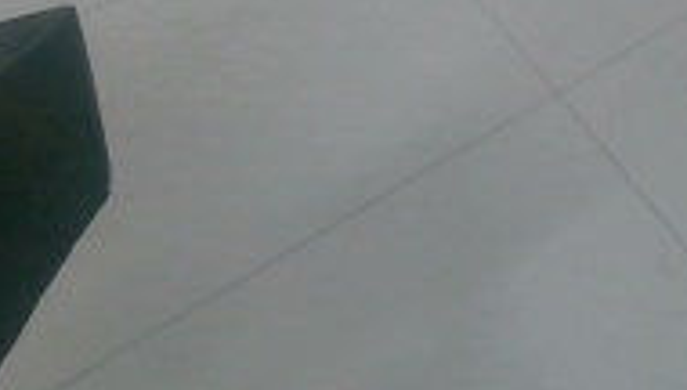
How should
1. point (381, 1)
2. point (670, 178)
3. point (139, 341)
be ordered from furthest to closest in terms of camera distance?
point (381, 1)
point (670, 178)
point (139, 341)

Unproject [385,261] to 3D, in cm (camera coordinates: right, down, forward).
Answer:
(1.1, 1.7, 20.4)

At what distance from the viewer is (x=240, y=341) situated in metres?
0.196

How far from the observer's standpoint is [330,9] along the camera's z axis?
9.24 inches

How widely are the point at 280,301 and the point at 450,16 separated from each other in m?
0.100

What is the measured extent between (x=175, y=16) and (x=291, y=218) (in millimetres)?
72

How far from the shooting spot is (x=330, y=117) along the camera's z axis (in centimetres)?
22.0

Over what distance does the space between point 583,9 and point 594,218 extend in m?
0.071

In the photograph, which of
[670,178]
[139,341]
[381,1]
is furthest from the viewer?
[381,1]

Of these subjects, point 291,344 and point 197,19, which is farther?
point 197,19

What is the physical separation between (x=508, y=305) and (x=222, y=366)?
0.233 ft

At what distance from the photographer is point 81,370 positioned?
19.2 centimetres

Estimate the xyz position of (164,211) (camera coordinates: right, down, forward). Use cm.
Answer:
(-4.5, 0.4, 20.8)

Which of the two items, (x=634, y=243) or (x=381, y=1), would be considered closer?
(x=634, y=243)

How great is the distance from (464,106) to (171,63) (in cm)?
8.4

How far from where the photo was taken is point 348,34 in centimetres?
23.1

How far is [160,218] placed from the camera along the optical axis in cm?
20.7

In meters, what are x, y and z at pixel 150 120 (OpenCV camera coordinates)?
(-0.051, -0.020, 0.218)

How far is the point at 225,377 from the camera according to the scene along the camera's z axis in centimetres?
19.2

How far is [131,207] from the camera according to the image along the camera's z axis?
0.683ft

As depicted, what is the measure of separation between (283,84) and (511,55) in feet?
0.224

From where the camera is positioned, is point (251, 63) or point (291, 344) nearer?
point (291, 344)

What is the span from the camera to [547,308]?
0.657 ft
